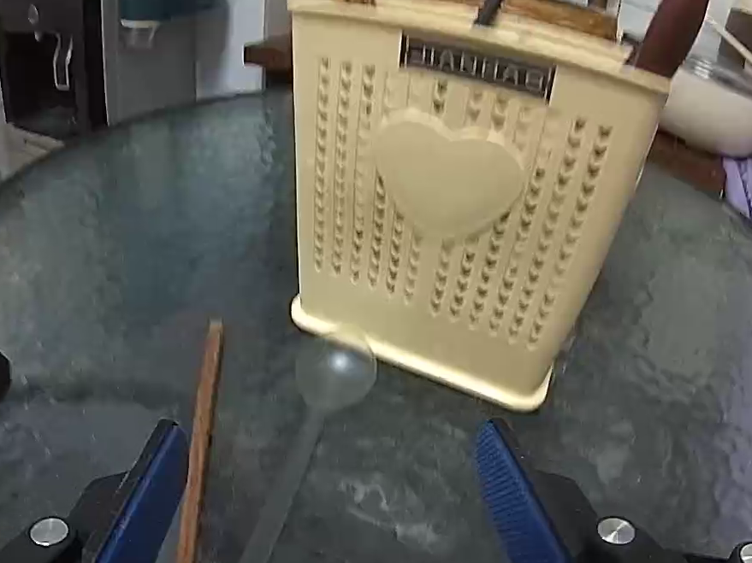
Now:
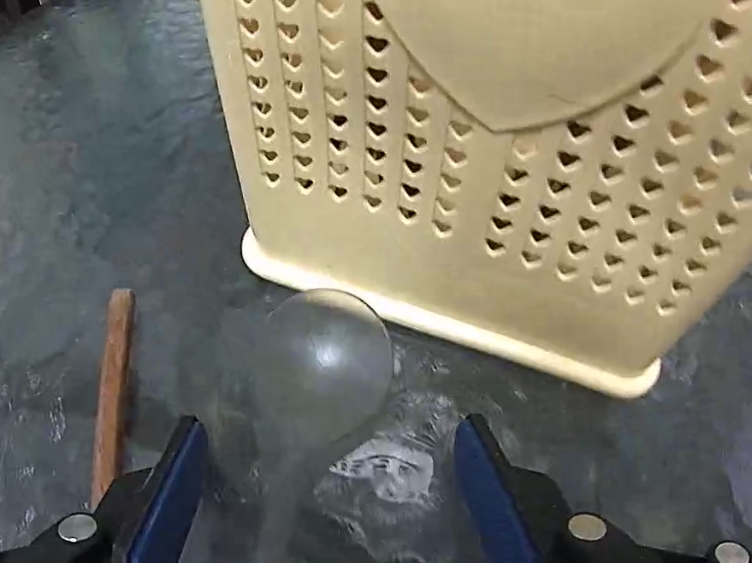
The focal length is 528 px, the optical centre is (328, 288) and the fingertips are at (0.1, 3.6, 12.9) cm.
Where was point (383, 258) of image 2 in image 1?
[376, 315]
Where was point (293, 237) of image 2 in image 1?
[325, 302]
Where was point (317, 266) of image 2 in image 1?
[337, 321]
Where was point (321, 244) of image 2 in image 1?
[342, 307]
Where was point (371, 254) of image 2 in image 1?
[370, 312]
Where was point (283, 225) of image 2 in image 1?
[321, 294]
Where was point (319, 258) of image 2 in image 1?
[339, 316]
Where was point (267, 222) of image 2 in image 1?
[311, 291]
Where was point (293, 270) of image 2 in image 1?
[322, 323]
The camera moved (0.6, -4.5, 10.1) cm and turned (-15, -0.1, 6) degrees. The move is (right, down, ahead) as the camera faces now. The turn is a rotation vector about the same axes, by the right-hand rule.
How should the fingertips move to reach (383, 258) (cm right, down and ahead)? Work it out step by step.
Match in image 1: (376, 315)
Lens distortion: small
Without the rotation = (376, 315) rotated by (15, 0.1, -6) degrees = (373, 170)
Disparity in y = 170 - 258 = -88 px
Pixels from centre = 170 - 288 = -118 px
Depth = (focal length · move down - pixels from centre · move ahead) / disparity = (528 · (-4.5) - (-118) · 10.1) / (-88) = (-2376 - (-1191.8)) / (-88) = -1184.2 / (-88) = 13.5 cm
Right of the camera = (x - centre x) · depth / focal length = (383 - 328) · 13.5 / 528 = 1.4 cm
Down from the camera = (y - centre y) · depth / focal length = (258 - 288) · 13.5 / 528 = -0.8 cm
From the fingertips = (right, down, depth) - fingertips = (1.4, -0.8, 13.5) - (0.1, 3.6, 12.9) = (1.3, -4.4, 0.6) cm
Between the fingers? no
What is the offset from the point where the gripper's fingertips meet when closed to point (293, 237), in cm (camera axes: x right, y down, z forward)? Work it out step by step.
Match in image 1: (325, 302)
Lens distortion: small
Without the rotation = (325, 302) rotated by (15, 0.1, -6) degrees = (320, 162)
Disparity in y = 162 - 237 = -75 px
Pixels from centre = 162 - 288 = -126 px
Depth = (focal length · move down - pixels from centre · move ahead) / disparity = (528 · (-4.5) - (-126) · 10.1) / (-75) = (-2376 - (-1272.6)) / (-75) = -1103.4 / (-75) = 14.7 cm
Right of the camera = (x - centre x) · depth / focal length = (293 - 328) · 14.7 / 528 = -1.0 cm
Down from the camera = (y - centre y) · depth / focal length = (237 - 288) · 14.7 / 528 = -1.4 cm
From the fingertips = (right, down, depth) - fingertips = (-1.0, -1.4, 14.7) - (0.1, 3.6, 12.9) = (-1.1, -5.0, 1.8) cm
Between the fingers? no
